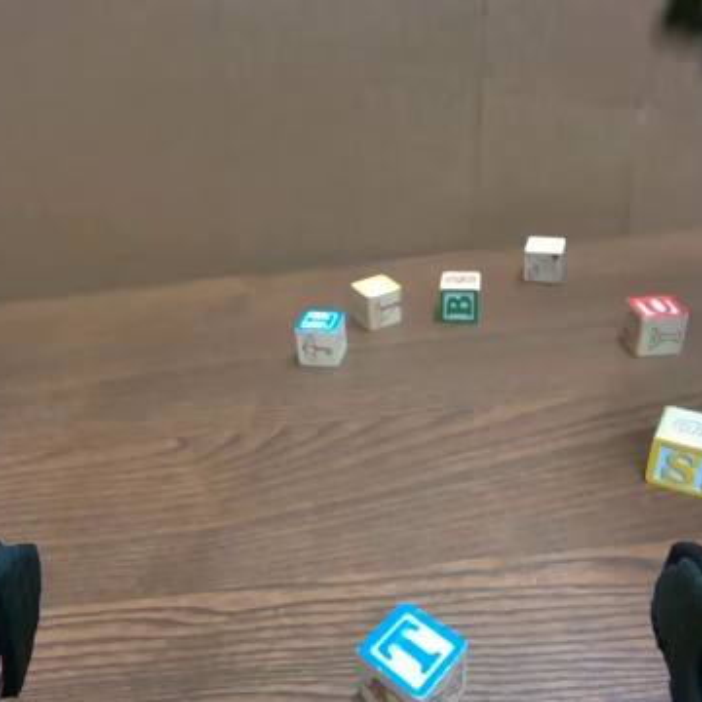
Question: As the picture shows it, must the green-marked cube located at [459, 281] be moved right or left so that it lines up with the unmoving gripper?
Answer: Left.

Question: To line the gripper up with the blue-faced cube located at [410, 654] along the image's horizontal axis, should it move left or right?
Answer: Right.

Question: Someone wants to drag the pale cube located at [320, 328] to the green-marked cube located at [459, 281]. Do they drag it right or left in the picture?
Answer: Right.

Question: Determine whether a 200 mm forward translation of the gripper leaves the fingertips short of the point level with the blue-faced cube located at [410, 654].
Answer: No.

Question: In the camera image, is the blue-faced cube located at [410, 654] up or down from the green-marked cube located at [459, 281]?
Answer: Down.

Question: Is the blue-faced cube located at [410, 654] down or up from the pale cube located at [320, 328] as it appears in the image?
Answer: Down.

